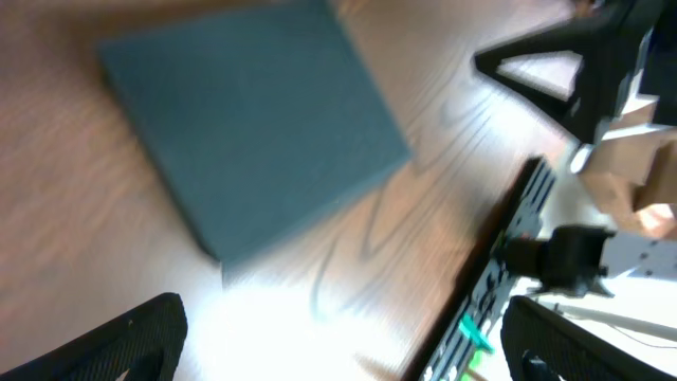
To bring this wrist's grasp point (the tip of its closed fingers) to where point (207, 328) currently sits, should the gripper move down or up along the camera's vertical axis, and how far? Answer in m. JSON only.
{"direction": "down", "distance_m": 0.101}

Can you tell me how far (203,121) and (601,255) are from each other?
1.465 feet

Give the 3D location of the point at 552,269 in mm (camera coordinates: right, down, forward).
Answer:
(269, 100, 434)

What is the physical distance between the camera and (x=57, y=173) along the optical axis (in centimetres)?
28.2

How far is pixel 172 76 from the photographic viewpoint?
0.833 ft

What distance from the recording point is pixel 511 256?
50.4 centimetres

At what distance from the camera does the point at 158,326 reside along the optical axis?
0.086 metres

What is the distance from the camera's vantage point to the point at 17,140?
27.1cm

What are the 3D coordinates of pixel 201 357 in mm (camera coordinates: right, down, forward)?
(-135, 161, 330)

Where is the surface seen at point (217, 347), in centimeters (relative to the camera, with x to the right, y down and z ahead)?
(-12.2, 15.5, 33.8)

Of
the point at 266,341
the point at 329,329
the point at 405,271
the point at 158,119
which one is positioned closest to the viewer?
the point at 158,119

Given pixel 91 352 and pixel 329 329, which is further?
pixel 329 329

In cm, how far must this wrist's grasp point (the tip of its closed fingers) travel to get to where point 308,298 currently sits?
30.8

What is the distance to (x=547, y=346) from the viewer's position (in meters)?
0.075

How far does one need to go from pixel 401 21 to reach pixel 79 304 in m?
0.484

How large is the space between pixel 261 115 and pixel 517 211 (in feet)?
1.444

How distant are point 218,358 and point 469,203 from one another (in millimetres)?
394

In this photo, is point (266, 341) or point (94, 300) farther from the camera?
point (266, 341)

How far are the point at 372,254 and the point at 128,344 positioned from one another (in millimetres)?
371

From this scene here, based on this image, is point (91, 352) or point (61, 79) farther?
point (61, 79)

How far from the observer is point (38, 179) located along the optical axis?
0.276 meters

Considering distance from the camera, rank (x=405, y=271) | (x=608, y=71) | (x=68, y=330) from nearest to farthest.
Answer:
(x=608, y=71), (x=68, y=330), (x=405, y=271)

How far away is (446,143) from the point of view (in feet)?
1.655

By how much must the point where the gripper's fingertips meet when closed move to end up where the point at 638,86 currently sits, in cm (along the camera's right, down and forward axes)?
(13.8, -8.2, 6.2)

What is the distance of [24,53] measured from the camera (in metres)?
0.275

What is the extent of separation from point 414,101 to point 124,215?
1.219 ft

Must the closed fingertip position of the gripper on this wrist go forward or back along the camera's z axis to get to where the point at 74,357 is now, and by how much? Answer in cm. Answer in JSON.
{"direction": "back", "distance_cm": 3.4}
